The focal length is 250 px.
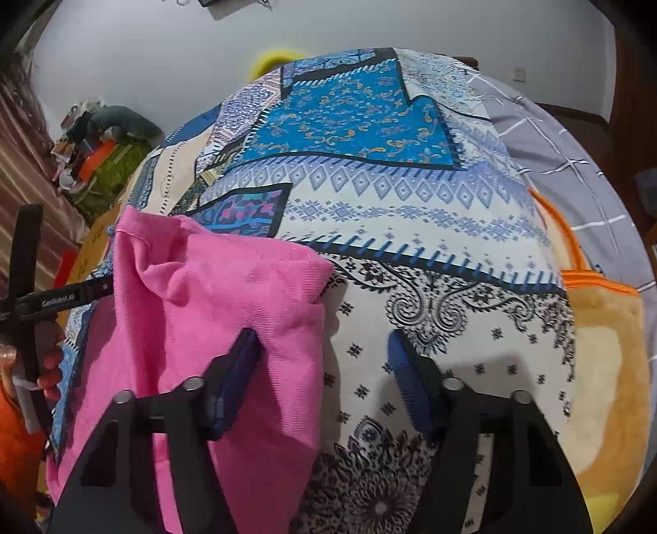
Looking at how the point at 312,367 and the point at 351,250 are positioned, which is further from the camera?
the point at 351,250

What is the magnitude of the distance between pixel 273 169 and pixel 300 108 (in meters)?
0.20

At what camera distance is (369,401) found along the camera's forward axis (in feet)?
0.38

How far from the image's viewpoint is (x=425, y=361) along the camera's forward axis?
8.6cm

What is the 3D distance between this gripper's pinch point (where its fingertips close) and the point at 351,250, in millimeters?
55

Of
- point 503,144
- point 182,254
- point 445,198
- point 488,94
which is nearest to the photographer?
point 182,254

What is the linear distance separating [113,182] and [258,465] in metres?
1.60

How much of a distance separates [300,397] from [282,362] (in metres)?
0.02

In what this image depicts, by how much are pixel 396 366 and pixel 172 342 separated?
4.72 inches

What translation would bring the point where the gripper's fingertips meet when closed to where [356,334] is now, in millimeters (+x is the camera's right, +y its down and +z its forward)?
(17, -4, -2)

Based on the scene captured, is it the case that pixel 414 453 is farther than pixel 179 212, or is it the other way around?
pixel 179 212

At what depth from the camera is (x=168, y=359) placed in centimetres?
12.1

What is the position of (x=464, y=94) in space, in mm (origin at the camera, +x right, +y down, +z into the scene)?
(203, -252, 251)

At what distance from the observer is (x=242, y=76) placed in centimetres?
96.1

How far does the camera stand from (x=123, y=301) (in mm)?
111

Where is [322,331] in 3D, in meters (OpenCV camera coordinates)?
(0.001, 0.028, 0.118)

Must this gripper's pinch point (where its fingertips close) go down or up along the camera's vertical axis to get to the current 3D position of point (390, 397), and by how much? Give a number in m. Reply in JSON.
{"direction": "down", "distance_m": 0.027}

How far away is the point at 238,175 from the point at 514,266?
0.25m

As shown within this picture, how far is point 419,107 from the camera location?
22.8 centimetres

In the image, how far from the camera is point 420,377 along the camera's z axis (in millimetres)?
79

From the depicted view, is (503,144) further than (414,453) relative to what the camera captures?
Yes

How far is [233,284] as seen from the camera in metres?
0.12

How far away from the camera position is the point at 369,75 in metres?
0.30

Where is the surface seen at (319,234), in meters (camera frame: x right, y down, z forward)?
(-0.001, -0.024, 0.160)

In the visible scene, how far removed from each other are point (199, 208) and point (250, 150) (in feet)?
0.29

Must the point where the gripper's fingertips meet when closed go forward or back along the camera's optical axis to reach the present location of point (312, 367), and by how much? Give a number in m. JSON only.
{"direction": "back", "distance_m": 0.025}

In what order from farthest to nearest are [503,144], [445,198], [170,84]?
[170,84] → [503,144] → [445,198]
